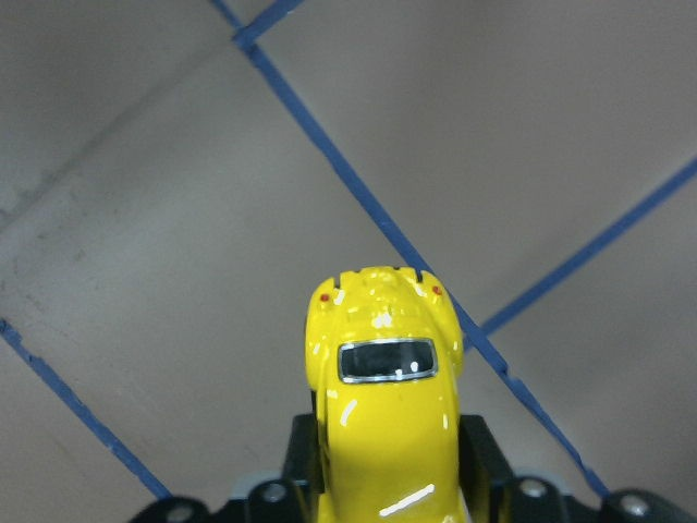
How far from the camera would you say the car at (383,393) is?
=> About 13.7 centimeters from the camera.
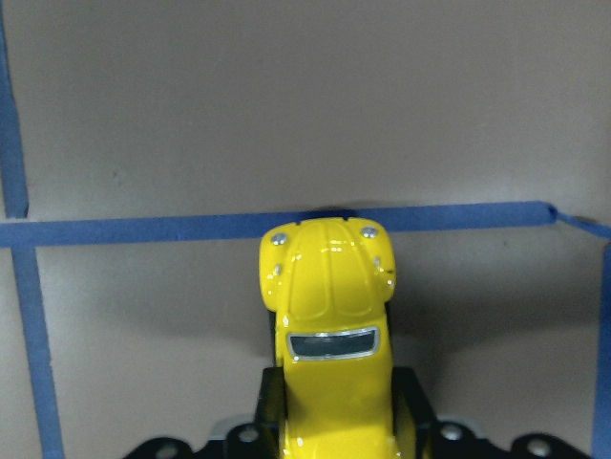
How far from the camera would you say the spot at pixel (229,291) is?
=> About 18.5 centimeters from the camera.
